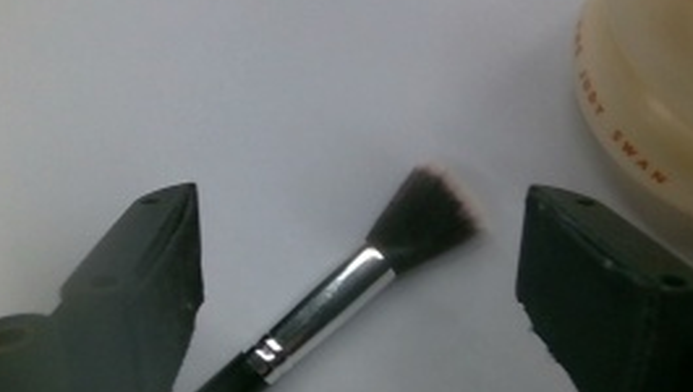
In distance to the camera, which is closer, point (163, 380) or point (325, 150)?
point (163, 380)

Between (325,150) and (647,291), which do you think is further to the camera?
(325,150)

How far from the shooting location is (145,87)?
0.664 feet

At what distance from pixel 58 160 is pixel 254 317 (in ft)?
0.31

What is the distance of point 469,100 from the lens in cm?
18.5

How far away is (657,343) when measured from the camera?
0.07 m

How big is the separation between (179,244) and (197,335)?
90mm

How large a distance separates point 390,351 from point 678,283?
96 mm

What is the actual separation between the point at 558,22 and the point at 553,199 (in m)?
0.12

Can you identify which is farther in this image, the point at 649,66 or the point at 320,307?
the point at 320,307

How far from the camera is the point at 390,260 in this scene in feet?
0.52

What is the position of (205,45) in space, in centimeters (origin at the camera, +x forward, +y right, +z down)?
(20.6, -5.2, -5.6)

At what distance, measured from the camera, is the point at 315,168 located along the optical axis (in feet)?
0.60

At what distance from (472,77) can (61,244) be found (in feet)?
0.48

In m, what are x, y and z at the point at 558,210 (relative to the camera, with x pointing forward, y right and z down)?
(0.092, 0.033, 0.002)

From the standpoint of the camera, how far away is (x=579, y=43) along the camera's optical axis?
16.5 centimetres

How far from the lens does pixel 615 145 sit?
156 mm

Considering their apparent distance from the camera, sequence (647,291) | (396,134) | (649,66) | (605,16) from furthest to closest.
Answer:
(396,134), (605,16), (649,66), (647,291)

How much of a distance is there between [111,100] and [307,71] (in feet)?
0.24

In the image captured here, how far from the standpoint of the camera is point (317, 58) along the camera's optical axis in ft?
0.65

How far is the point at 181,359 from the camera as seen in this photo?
0.09m

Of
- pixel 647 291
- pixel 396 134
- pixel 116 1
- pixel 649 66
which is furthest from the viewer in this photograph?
pixel 116 1

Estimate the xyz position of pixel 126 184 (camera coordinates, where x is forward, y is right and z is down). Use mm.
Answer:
(188, -74, -4)
